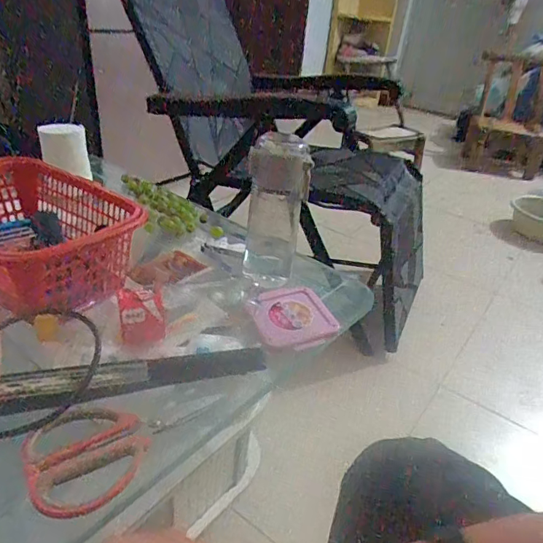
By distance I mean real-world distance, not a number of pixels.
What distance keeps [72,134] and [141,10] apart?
0.391 m

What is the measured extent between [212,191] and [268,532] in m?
0.864

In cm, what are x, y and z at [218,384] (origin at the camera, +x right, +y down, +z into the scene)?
(-5.8, 12.3, 49.8)

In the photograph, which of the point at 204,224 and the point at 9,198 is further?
the point at 204,224

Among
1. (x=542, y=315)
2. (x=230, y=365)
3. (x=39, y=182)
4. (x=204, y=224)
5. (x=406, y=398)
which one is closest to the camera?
(x=230, y=365)

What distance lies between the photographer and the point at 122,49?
1.161 m

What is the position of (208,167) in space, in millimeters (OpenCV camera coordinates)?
(-168, -276, 1215)

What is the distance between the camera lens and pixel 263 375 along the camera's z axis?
519 mm

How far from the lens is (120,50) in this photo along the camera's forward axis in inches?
46.12

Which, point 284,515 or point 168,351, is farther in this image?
point 284,515

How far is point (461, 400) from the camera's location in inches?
47.72

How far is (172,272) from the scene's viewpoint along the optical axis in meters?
0.642

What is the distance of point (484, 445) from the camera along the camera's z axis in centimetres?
116.6

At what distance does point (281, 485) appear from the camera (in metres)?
0.910

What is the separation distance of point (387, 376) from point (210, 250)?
2.605 feet

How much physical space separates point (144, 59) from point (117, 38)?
0.109 metres

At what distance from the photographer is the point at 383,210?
3.817 ft

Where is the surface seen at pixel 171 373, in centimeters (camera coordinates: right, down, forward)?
(-10.6, 10.8, 48.3)

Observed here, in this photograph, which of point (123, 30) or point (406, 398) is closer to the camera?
point (123, 30)

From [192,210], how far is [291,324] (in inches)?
13.61

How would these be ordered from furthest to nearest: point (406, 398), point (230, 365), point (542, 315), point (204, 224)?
point (542, 315) → point (406, 398) → point (204, 224) → point (230, 365)

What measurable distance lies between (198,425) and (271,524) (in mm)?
522

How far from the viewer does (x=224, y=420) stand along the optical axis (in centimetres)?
46.3
